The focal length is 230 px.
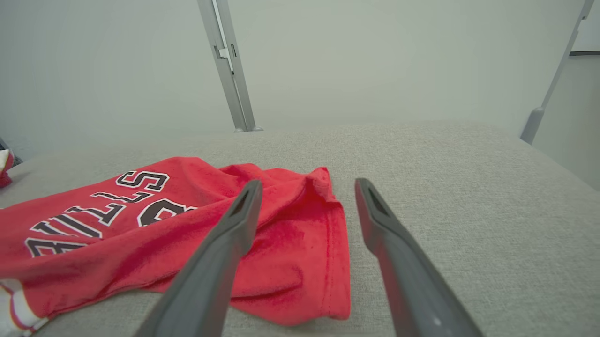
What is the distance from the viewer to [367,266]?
0.645 feet

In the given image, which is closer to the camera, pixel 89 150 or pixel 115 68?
pixel 89 150

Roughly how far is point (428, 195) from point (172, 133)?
838 mm

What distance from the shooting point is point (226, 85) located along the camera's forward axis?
0.72m

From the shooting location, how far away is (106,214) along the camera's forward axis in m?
0.23

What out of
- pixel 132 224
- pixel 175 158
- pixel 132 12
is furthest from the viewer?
pixel 132 12

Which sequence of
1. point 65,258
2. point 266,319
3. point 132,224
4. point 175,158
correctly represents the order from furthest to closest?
1. point 175,158
2. point 132,224
3. point 65,258
4. point 266,319

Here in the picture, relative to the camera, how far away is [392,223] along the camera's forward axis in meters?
0.08

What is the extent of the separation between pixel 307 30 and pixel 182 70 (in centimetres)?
39.9

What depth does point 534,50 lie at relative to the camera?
61.7cm

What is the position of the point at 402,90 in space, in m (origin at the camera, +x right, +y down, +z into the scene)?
(0.315, -0.238, 0.697)

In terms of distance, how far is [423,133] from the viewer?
0.39 meters

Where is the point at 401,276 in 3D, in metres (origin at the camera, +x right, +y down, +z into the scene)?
(0.029, 0.031, 0.064)

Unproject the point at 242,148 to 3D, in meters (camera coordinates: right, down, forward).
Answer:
(-0.098, -0.034, 0.395)

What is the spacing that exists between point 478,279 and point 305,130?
0.34m

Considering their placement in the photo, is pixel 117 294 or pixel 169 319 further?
pixel 117 294

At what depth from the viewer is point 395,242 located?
0.07 m

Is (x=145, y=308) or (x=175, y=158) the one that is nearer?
(x=145, y=308)

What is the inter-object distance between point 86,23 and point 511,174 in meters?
1.04

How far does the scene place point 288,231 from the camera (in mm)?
192

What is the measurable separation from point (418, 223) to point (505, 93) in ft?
2.46

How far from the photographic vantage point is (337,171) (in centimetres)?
30.7

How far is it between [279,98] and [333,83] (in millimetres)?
173
